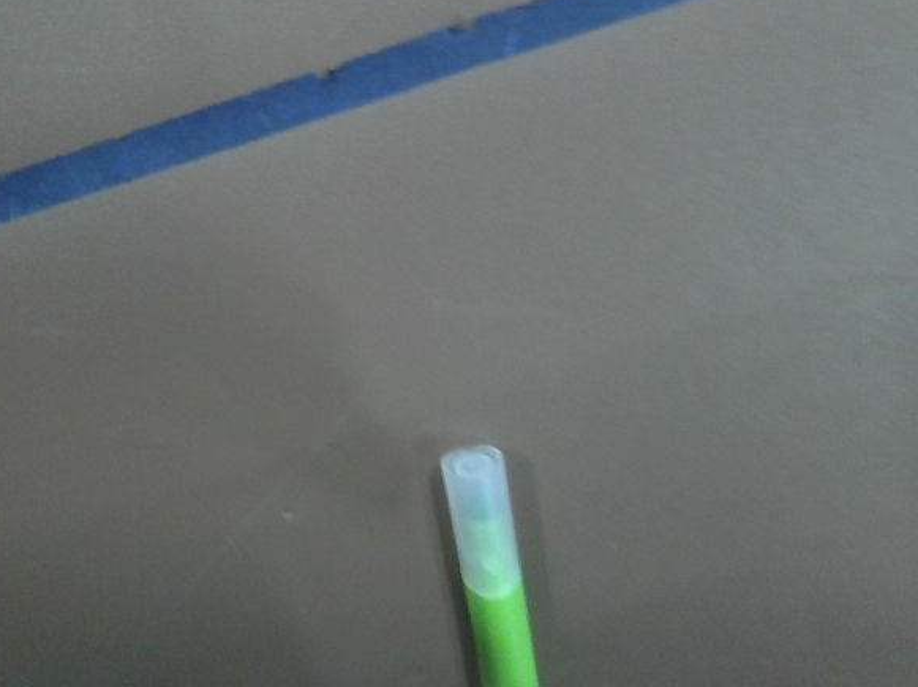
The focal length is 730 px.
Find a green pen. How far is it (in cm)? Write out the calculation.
Location: (473, 473)
Edges: (462, 573), (518, 564)
Size in the image = sqrt((518 - 462)^2 + (573 - 564)^2) = 57 px
Real size: about 1.5 cm
Distance from the camera = focal length * real size / size in the image = 730 * 1.5 / 57 = 19.2 cm
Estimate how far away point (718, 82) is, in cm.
16.6
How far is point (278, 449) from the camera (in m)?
0.186
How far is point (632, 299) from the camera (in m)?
0.180
